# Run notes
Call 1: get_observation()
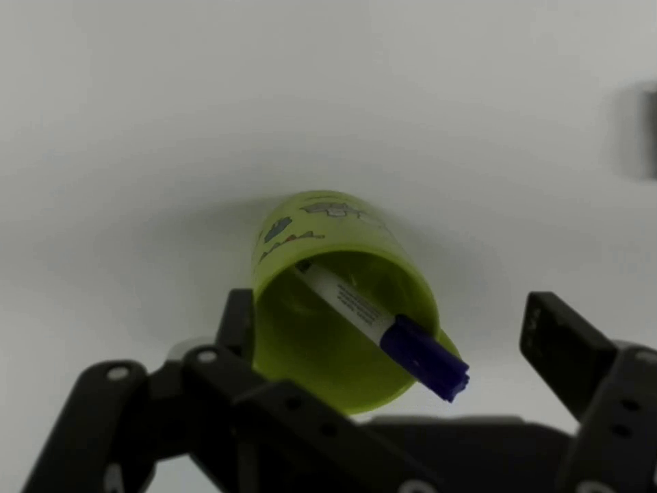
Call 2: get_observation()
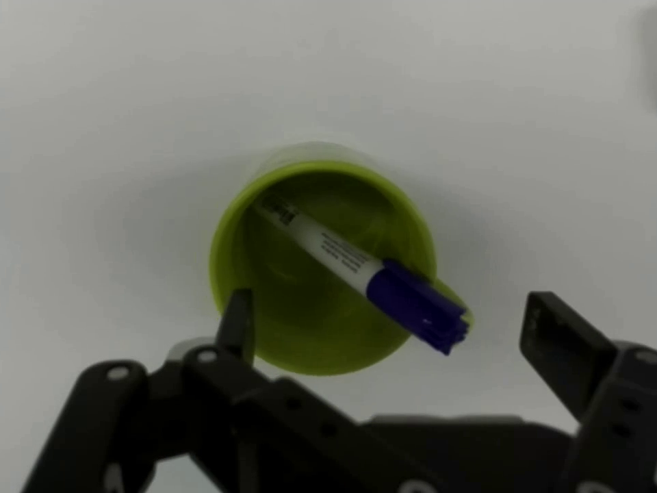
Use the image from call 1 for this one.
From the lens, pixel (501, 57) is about 0.277 m away.
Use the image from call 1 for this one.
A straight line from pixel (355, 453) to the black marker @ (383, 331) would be 0.152 m long.
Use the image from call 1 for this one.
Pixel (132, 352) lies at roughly 0.318 m from the camera.
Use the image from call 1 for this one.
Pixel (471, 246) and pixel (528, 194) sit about 0.044 m from each other.
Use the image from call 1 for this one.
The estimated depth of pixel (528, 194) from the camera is 0.306 m.
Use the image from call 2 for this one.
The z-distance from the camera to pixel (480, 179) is 0.278 m.
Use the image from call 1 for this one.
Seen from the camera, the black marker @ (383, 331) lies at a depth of 0.228 m.
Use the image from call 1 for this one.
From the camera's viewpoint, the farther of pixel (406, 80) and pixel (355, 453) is pixel (406, 80).
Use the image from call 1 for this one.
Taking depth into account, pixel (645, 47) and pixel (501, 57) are 0.078 m apart.
